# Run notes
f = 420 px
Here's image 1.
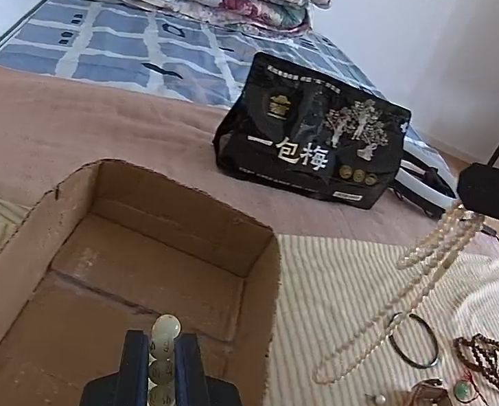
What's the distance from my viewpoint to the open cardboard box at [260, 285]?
about 0.324 meters
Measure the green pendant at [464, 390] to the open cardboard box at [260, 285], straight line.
about 0.267 meters
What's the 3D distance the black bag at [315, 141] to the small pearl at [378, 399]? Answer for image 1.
about 0.303 meters
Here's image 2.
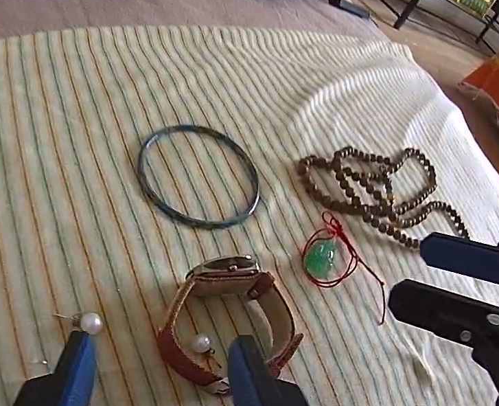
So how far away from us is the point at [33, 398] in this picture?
about 0.078 meters
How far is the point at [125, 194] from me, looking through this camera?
about 0.201 meters
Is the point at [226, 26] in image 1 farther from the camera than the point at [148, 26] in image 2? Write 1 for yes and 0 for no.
1
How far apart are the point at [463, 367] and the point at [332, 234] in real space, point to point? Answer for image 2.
about 0.130 meters
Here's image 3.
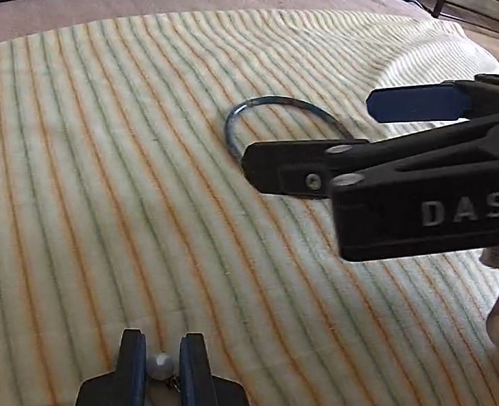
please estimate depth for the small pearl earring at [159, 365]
about 0.112 meters
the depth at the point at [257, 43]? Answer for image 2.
about 0.348 meters
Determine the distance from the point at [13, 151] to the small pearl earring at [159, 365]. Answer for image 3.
about 0.109 meters
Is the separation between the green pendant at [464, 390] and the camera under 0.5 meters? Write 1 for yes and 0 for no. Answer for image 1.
1
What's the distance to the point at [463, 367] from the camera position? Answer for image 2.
about 0.242 meters
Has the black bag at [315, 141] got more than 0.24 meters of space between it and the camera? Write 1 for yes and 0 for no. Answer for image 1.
1
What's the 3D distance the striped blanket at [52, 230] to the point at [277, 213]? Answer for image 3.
about 0.086 meters
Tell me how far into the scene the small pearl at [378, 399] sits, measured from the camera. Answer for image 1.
about 0.327 meters
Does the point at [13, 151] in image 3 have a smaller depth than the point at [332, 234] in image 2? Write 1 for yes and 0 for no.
1
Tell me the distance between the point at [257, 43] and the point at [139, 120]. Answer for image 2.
about 0.162 meters
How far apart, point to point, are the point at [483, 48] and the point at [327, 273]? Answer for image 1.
about 1.991 meters
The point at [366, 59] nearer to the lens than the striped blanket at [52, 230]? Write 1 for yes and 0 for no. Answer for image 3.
0
